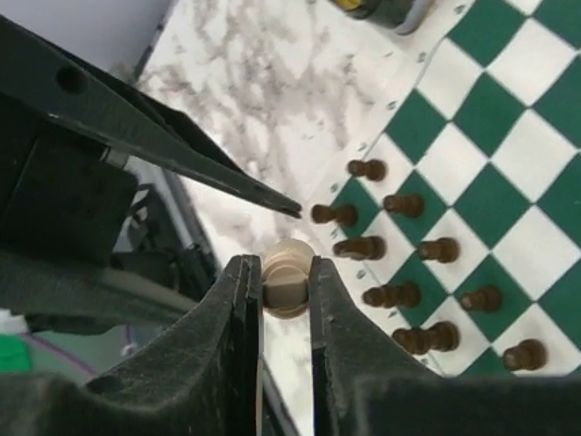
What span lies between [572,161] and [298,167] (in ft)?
0.698

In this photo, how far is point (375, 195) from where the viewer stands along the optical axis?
0.396m

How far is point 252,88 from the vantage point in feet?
1.660

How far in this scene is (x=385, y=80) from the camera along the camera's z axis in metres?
0.393

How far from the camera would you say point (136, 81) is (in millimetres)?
690

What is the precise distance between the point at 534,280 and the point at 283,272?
22.4cm

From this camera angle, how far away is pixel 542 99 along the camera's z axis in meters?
0.309

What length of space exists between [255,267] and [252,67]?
1.318 ft

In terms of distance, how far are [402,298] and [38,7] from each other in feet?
1.630

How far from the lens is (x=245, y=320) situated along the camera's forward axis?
0.335 feet

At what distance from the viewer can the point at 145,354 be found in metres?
0.087

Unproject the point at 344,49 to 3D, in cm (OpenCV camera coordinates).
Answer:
(4.0, -12.3, 42.4)

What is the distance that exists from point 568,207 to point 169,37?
458 millimetres

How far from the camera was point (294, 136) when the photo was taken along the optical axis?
0.461 metres

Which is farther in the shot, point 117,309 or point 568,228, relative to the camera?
point 568,228

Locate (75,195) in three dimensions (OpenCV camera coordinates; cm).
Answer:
(-7.4, -0.8, 20.3)

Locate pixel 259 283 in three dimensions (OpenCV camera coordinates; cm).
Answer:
(-0.6, 1.3, 12.3)

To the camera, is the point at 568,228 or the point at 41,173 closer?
the point at 41,173

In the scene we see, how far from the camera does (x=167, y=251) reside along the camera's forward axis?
584 mm

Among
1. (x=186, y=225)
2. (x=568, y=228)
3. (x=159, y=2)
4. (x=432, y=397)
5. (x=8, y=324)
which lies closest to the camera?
(x=432, y=397)

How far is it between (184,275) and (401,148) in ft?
0.887

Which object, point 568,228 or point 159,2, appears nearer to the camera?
point 568,228

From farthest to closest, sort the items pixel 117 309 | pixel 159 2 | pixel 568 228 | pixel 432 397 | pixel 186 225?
pixel 159 2, pixel 186 225, pixel 568 228, pixel 117 309, pixel 432 397
